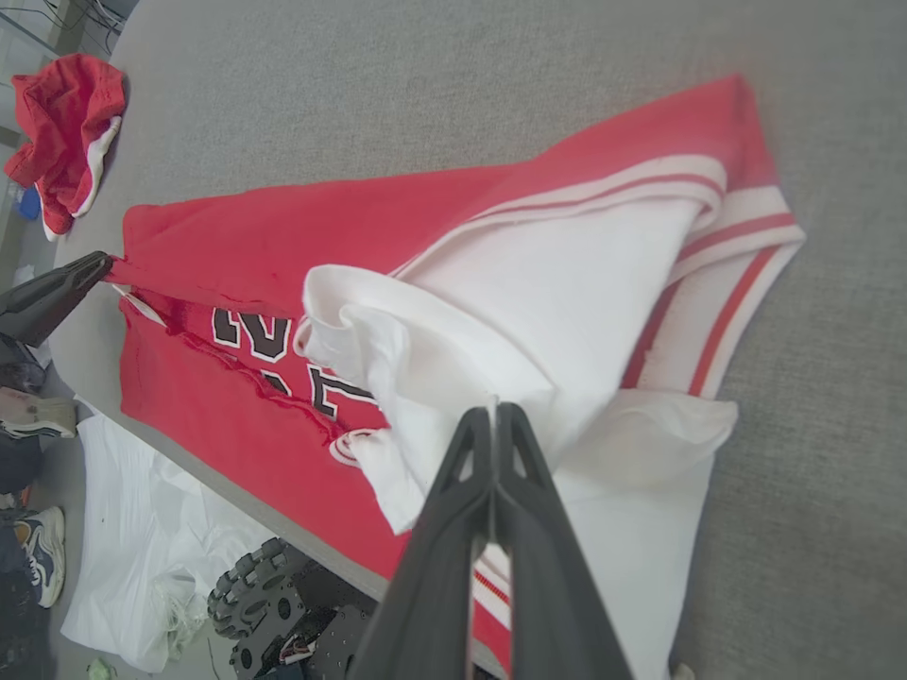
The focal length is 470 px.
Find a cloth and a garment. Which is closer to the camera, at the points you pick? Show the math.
Cloth: at (69, 97), depth: about 41.3 cm
Garment: at (481, 280), depth: about 13.3 cm
Depths: 13.3 < 41.3
Closer: garment
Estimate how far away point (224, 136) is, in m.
0.280
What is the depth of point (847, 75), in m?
0.113
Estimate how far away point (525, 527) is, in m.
0.070
